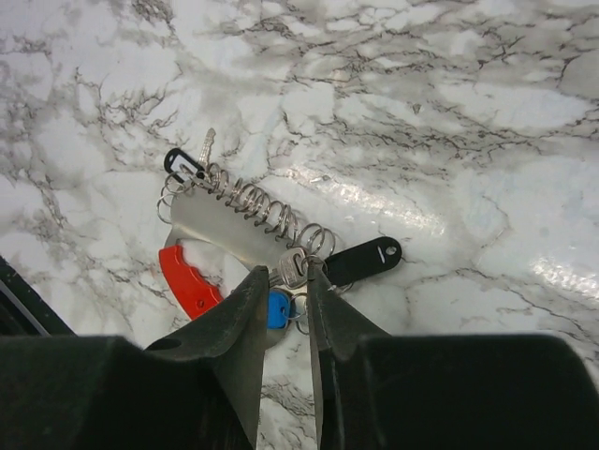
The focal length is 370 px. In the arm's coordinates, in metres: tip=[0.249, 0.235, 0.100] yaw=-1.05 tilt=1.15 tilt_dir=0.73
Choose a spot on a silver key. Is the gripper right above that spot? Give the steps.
Silver key: pixel (290, 274)
Spot straight below the gripper: (352, 288)
Gap right in the picture: about -0.037 m
Gap up in the picture: about 0.010 m
Picture right, in the arm's axes = (cos(yaw), sin(yaw)) = (cos(-1.05), sin(-1.05)) = (0.498, -0.867)
Picture up, in the arm's axes = (-sin(yaw), cos(yaw)) = (0.867, 0.498)
Move = gap right * picture right + gap up * picture up = -0.037 * (0.498, -0.867) + 0.010 * (0.867, 0.498) = (-0.010, 0.037) m
Goal = tip + move = (0.249, 0.235) + (-0.010, 0.037) = (0.239, 0.272) m
Length of the move = sqrt((-0.010)^2 + 0.037^2) = 0.038 m
Lined up (within 0.02 m)? 0.038 >= 0.02, so no
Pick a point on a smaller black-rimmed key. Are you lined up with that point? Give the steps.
Smaller black-rimmed key: pixel (371, 258)
Spot straight below the gripper: (352, 288)
Gap right in the picture: about 0.015 m
Gap up in the picture: about 0.017 m
Picture right, in the arm's axes = (cos(yaw), sin(yaw)) = (cos(-1.05), sin(-1.05)) = (0.498, -0.867)
Picture up, in the arm's axes = (-sin(yaw), cos(yaw)) = (0.867, 0.498)
Move = gap right * picture right + gap up * picture up = 0.015 * (0.498, -0.867) + 0.017 * (0.867, 0.498) = (0.022, -0.005) m
Goal = tip + move = (0.249, 0.235) + (0.022, -0.005) = (0.271, 0.230) m
Length of the move = sqrt(0.022^2 + (-0.005)^2) = 0.023 m
Lined up (within 0.02 m)? 0.023 >= 0.02, so no
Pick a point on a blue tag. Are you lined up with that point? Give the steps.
Blue tag: pixel (279, 307)
Spot straight below the gripper: (352, 288)
Gap right in the picture: about -0.044 m
Gap up in the picture: about -0.010 m
Picture right, in the arm's axes = (cos(yaw), sin(yaw)) = (cos(-1.05), sin(-1.05)) = (0.498, -0.867)
Picture up, in the arm's axes = (-sin(yaw), cos(yaw)) = (0.867, 0.498)
Move = gap right * picture right + gap up * picture up = -0.044 * (0.498, -0.867) + (-0.010) * (0.867, 0.498) = (-0.031, 0.033) m
Goal = tip + move = (0.249, 0.235) + (-0.031, 0.033) = (0.218, 0.268) m
Length of the move = sqrt((-0.031)^2 + 0.033^2) = 0.045 m
Lined up (within 0.02 m)? 0.045 >= 0.02, so no
